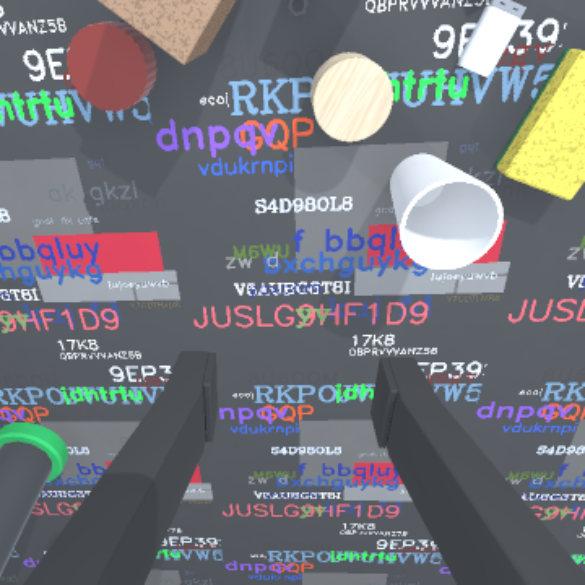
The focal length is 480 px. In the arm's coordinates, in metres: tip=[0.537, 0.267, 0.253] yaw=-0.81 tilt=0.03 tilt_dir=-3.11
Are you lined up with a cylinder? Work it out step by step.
Cylinder: at (351, 96)
Spot straight below the gripper: (290, 143)
Gap right in the picture ≈ 0.040 m
Gap up in the picture ≈ 0.043 m
Picture right, in the arm's axes = (cos(yaw), sin(yaw)) = (cos(-0.81), sin(-0.81)) = (0.689, -0.724)
Picture up, in the arm's axes = (-sin(yaw), cos(yaw)) = (0.724, 0.689)
Move = gap right · picture right + gap up · picture up = 0.040 · (0.689, -0.724) + 0.043 · (0.724, 0.689) = (0.059, 0.001) m
New position = tip + move = (0.537, 0.267) + (0.059, 0.001) = (0.596, 0.268) m
Distance to move = √(0.059² + 0.001²) = 0.059 m
Lined up (within 0.02 m)? 0.059 ≥ 0.02, so no
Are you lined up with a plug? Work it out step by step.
Plug: at (491, 36)
Spot straight below the gripper: (290, 143)
Gap right in the picture ≈ 0.138 m
Gap up in the picture ≈ 0.081 m
Picture right, in the arm's axes = (cos(yaw), sin(yaw)) = (cos(-0.81), sin(-0.81)) = (0.689, -0.724)
Picture up, in the arm's axes = (-sin(yaw), cos(yaw)) = (0.724, 0.689)
Move = gap right · picture right + gap up · picture up = 0.138 · (0.689, -0.724) + 0.081 · (0.724, 0.689) = (0.154, -0.044) m
New position = tip + move = (0.537, 0.267) + (0.154, -0.044) = (0.691, 0.223) m
Distance to move = √(0.154² + (-0.044)²) = 0.160 m
Lined up (within 0.02 m)? 0.160 ≥ 0.02, so no
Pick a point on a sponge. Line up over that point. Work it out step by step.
Sponge: at (572, 122)
Spot straight below the gripper: (290, 143)
Gap right in the picture ≈ 0.205 m
Gap up in the picture ≈ 0.028 m
Picture right, in the arm's axes = (cos(yaw), sin(yaw)) = (cos(-0.81), sin(-0.81)) = (0.689, -0.724)
Picture up, in the arm's axes = (-sin(yaw), cos(yaw)) = (0.724, 0.689)
Move = gap right · picture right + gap up · picture up = 0.205 · (0.689, -0.724) + 0.028 · (0.724, 0.689) = (0.162, -0.129) m
New position = tip + move = (0.537, 0.267) + (0.162, -0.129) = (0.699, 0.138) m
Distance to move = √(0.162² + (-0.129)²) = 0.207 m
Lined up to begin with (within 0.02 m)? 0.207 ≥ 0.02, so no
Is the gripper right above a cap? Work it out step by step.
Cap: at (111, 65)
Spot straight below the gripper: (290, 143)
Gap right in the picture ≈ -0.132 m
Gap up in the picture ≈ 0.058 m
Picture right, in the arm's axes = (cos(yaw), sin(yaw)) = (cos(-0.81), sin(-0.81)) = (0.689, -0.724)
Picture up, in the arm's axes = (-sin(yaw), cos(yaw)) = (0.724, 0.689)
Move = gap right · picture right + gap up · picture up = -0.132 · (0.689, -0.724) + 0.058 · (0.724, 0.689) = (-0.049, 0.136) m
New position = tip + move = (0.537, 0.267) + (-0.049, 0.136) = (0.488, 0.403) m
Distance to move = √((-0.049)² + 0.136²) = 0.145 m
Lined up (within 0.02 m)? 0.145 ≥ 0.02, so no
